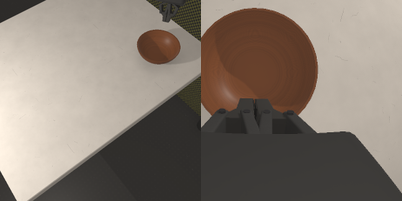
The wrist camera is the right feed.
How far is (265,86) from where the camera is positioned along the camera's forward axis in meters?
0.257

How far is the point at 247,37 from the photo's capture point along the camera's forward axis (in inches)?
9.57

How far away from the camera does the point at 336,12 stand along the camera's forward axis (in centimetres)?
28.8

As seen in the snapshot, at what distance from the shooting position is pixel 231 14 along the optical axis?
0.202 meters

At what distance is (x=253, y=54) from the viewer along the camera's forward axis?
0.831 feet

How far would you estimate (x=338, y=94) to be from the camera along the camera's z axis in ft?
0.936

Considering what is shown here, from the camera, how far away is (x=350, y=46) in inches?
11.49

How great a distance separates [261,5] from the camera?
0.261 m
